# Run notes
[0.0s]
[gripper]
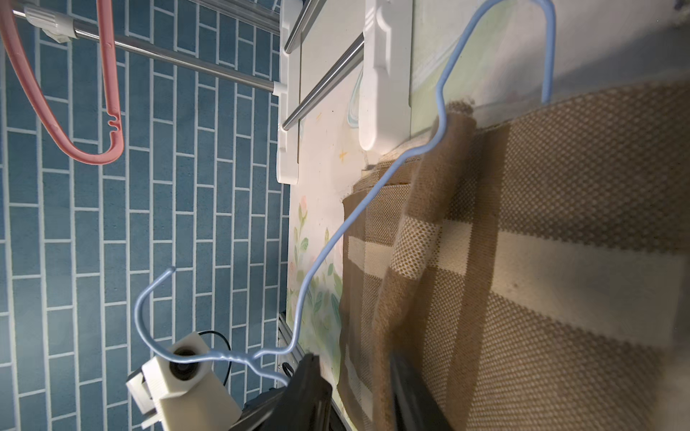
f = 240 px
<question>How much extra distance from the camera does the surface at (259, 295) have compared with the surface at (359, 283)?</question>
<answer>around 39.9 cm</answer>
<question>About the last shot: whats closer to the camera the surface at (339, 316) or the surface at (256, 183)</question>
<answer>the surface at (339, 316)</answer>
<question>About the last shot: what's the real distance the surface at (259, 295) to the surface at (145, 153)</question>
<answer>around 40.8 cm</answer>
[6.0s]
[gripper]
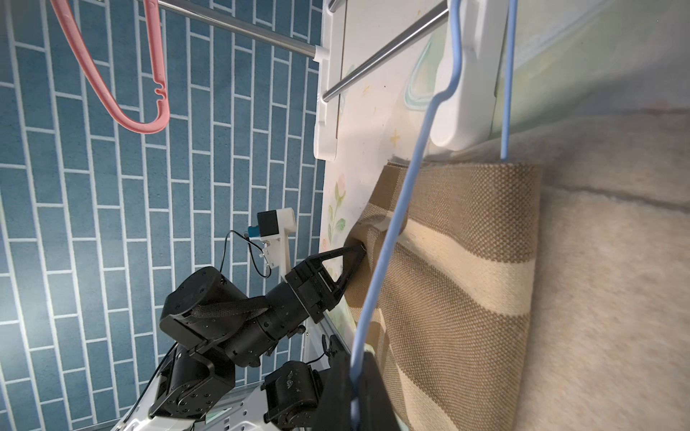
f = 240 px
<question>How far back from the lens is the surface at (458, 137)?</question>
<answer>around 20.6 cm</answer>
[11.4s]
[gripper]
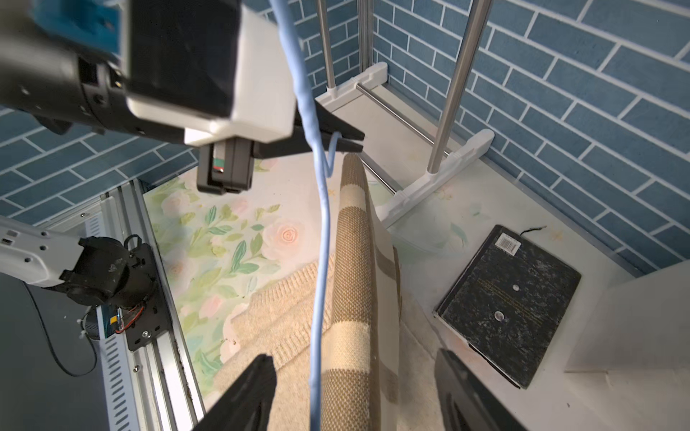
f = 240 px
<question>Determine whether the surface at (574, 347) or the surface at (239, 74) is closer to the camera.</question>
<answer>the surface at (239, 74)</answer>
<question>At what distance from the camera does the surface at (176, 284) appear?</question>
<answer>around 48.0 cm</answer>
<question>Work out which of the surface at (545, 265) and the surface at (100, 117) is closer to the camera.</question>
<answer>the surface at (100, 117)</answer>
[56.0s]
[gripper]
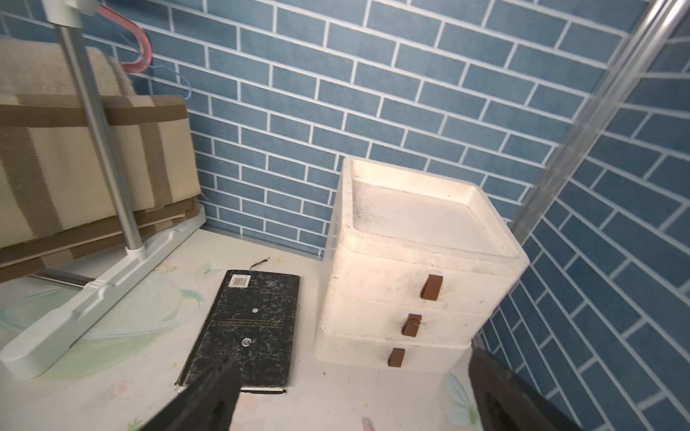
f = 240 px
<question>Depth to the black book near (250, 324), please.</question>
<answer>around 42.6 cm</answer>
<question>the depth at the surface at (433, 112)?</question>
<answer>around 46.0 cm</answer>
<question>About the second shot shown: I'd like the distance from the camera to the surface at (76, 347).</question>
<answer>around 51.8 cm</answer>
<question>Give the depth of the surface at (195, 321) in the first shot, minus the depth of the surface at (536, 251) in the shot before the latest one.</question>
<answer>15.9 cm</answer>
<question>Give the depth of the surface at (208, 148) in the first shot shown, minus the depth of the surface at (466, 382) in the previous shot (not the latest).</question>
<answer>50.9 cm</answer>
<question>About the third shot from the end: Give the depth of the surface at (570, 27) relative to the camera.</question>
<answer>around 16.4 cm</answer>
